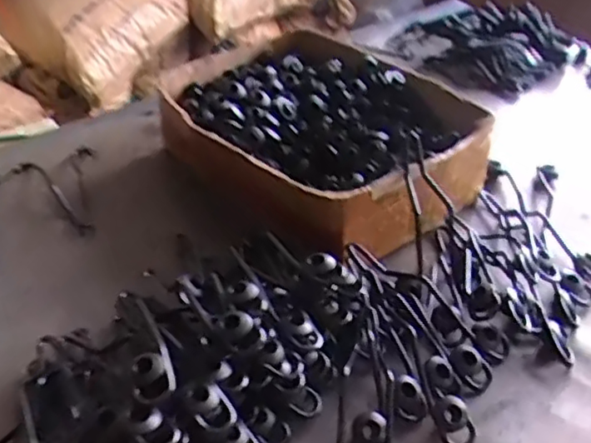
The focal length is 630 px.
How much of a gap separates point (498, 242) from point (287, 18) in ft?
4.764

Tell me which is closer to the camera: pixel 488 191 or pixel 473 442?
pixel 473 442

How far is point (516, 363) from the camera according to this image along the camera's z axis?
693mm

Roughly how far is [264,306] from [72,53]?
4.715 ft

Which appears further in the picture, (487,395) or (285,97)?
(285,97)

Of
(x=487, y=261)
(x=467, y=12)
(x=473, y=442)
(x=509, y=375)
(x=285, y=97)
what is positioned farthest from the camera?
(x=467, y=12)

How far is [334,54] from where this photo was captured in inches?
37.78

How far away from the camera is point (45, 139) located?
129.6cm

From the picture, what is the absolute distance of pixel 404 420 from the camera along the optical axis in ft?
2.035

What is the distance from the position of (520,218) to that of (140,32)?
55.27 inches

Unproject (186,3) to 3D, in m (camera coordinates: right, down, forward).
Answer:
(-0.333, -0.667, 1.915)

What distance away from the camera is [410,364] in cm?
65.2

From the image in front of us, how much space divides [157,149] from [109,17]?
1001 mm

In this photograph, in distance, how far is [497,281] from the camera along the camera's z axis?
761mm

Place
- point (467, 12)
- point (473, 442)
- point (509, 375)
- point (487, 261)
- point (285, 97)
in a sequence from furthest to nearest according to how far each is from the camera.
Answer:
point (467, 12), point (285, 97), point (487, 261), point (509, 375), point (473, 442)

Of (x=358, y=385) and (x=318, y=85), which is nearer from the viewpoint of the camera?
(x=358, y=385)

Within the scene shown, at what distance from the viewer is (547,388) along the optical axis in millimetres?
670

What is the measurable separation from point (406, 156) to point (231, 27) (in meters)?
1.368

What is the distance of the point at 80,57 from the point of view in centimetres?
177.8

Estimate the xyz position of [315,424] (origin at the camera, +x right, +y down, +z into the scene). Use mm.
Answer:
(20, 204, 628)

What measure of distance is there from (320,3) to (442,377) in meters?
1.621

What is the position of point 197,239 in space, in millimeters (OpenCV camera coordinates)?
(-126, 23, 804)

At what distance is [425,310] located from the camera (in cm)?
72.0
